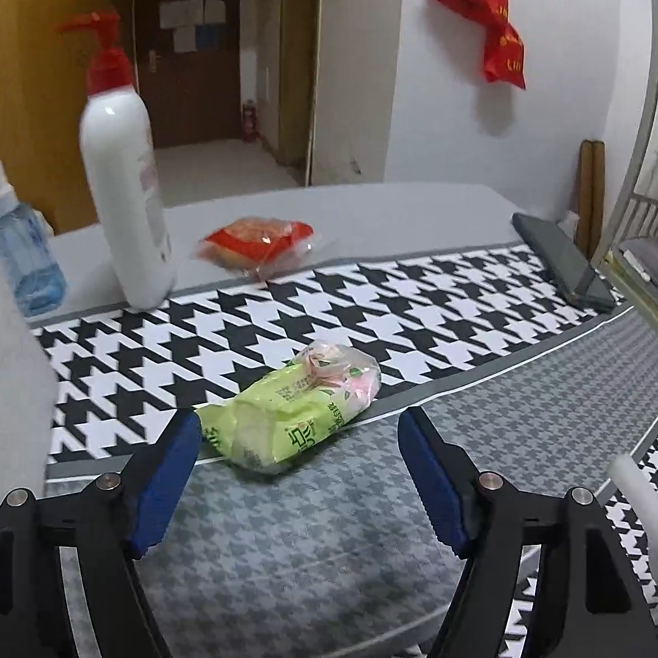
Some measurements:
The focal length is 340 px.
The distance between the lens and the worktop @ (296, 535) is 5.0 in.
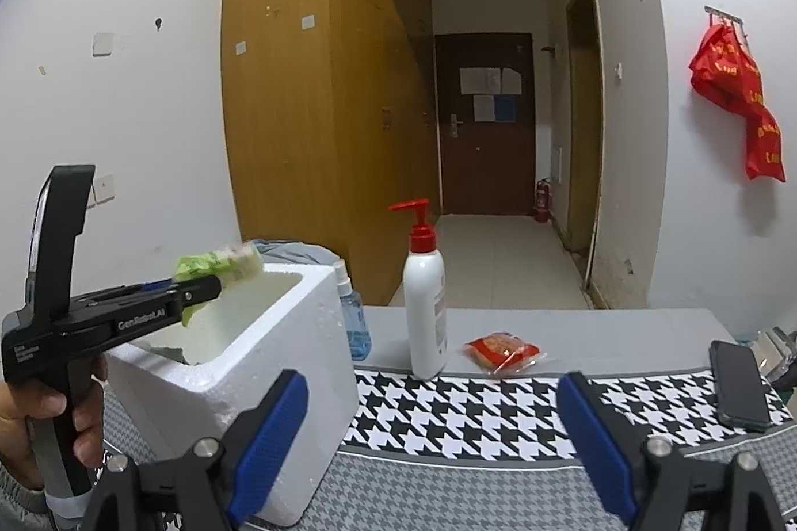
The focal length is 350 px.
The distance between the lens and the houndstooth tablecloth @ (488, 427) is 12.8 in.
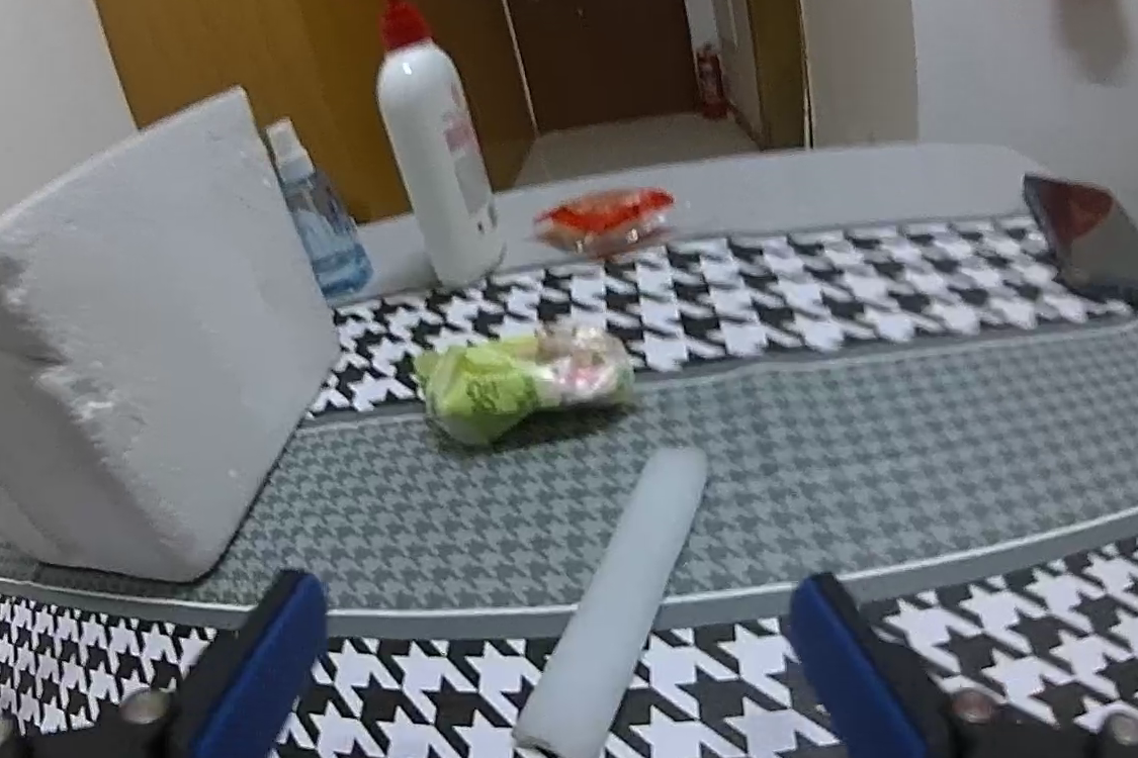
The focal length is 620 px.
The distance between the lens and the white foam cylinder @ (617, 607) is 6.5 in.
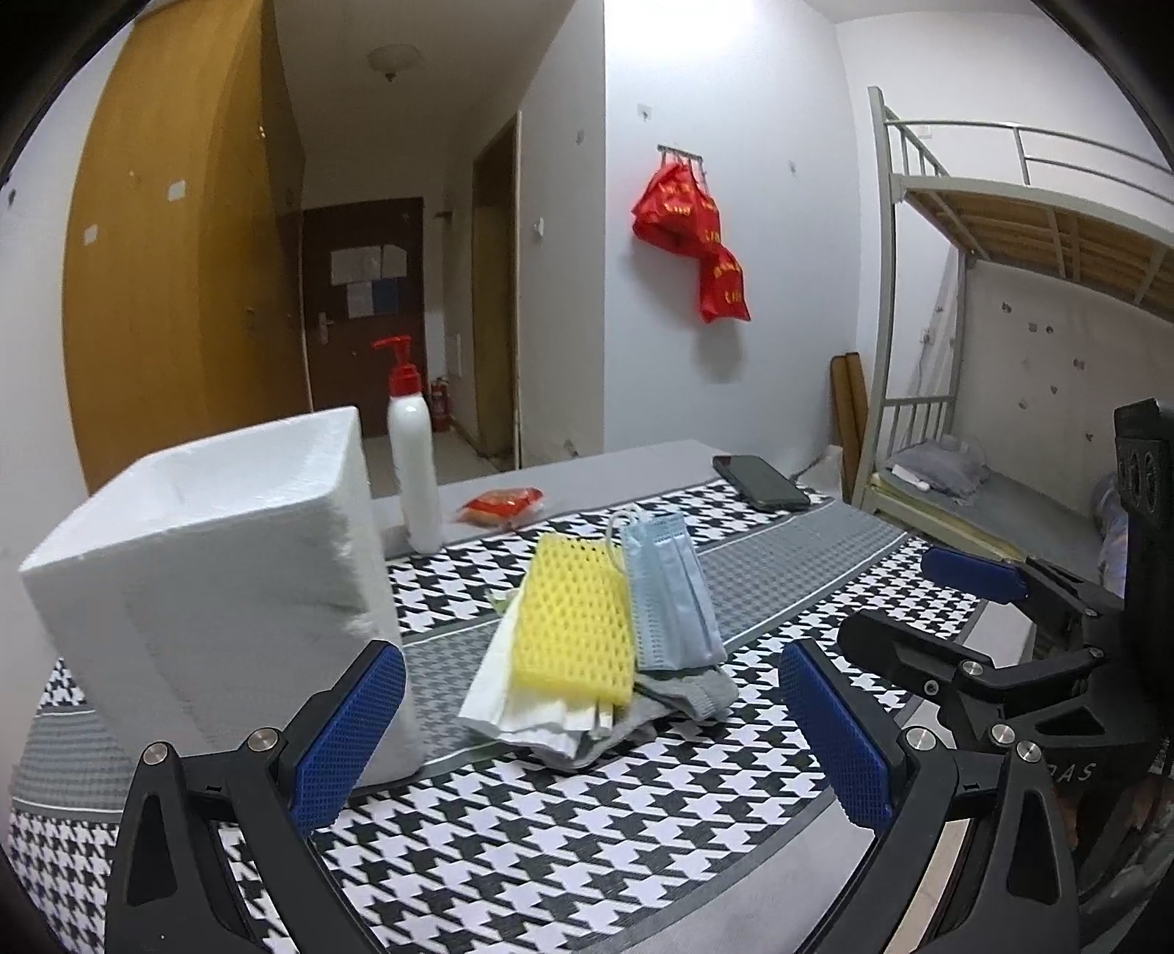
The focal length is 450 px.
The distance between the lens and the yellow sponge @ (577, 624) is 9.4 in.
